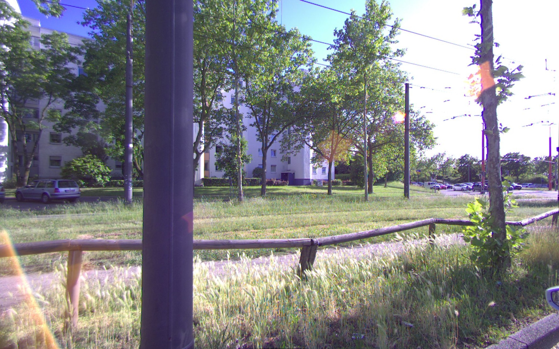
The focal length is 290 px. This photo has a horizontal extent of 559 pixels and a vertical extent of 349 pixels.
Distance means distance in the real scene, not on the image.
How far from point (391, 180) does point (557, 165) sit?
132 feet

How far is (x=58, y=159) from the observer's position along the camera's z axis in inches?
1520

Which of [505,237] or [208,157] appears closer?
[505,237]

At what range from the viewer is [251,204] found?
12580 mm

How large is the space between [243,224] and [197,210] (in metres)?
3.55

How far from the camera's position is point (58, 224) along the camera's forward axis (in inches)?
321

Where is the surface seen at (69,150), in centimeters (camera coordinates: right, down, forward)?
(-2635, -312, 3562)

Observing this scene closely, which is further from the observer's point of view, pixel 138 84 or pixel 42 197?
pixel 42 197

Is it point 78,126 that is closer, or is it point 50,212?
point 50,212

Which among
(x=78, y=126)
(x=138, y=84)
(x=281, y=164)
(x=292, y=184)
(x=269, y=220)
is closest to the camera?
(x=138, y=84)

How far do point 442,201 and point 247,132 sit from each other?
37055mm

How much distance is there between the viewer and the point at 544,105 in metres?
18.0

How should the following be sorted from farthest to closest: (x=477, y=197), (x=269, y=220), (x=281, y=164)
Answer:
(x=281, y=164), (x=269, y=220), (x=477, y=197)

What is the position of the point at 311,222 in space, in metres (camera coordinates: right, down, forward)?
(0.94, 1.39, 9.10)

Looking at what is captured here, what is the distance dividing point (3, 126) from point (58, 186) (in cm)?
2008

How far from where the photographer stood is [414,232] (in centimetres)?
763

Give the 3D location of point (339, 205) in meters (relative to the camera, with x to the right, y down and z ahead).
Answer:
(2.88, 1.39, 14.21)

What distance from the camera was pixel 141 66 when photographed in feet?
5.87

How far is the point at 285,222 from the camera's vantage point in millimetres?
9040

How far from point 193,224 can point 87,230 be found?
8.46 ft

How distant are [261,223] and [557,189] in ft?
90.8

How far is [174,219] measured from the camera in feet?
31.5

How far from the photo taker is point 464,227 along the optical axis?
4.70 metres
